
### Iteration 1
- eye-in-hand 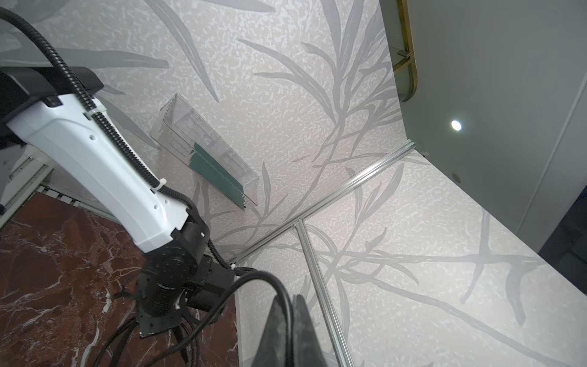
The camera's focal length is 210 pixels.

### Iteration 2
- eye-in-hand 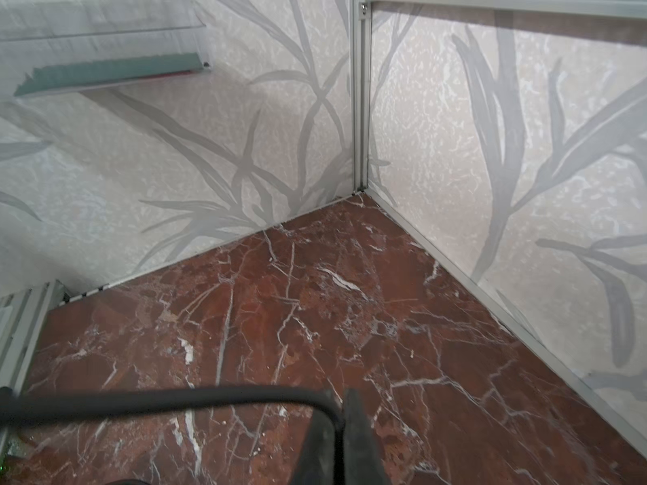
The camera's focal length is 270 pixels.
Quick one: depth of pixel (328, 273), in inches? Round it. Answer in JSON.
{"value_in": 21}

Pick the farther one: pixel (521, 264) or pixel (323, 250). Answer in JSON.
{"value": "pixel (323, 250)"}

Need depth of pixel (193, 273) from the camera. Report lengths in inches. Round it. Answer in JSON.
{"value_in": 23}

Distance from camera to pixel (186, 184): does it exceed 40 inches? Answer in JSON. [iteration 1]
{"value": false}

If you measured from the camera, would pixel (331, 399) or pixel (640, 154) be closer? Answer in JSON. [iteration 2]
{"value": "pixel (331, 399)"}

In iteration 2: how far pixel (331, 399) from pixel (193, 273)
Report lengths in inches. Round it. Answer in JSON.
{"value_in": 22}

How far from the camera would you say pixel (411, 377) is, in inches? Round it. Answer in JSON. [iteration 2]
{"value_in": 15}

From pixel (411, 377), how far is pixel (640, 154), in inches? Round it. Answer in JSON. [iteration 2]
{"value_in": 14}

